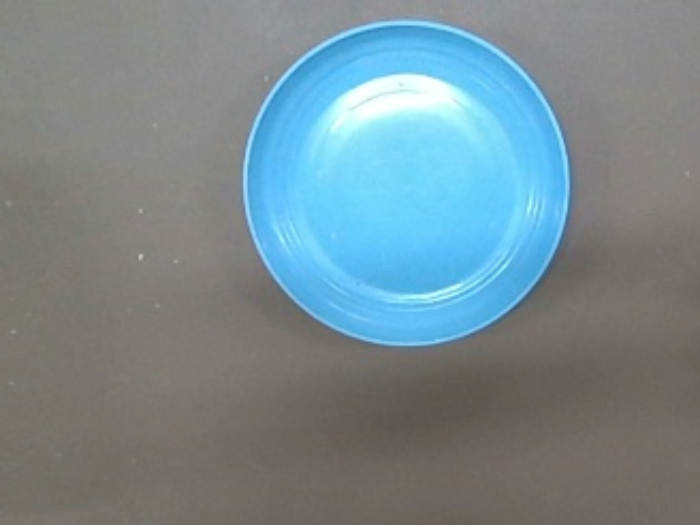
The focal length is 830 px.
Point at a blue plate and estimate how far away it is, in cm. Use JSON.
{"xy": [404, 152], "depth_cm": 51.6}
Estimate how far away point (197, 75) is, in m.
0.51
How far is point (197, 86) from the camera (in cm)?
51.5
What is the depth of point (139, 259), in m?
0.54
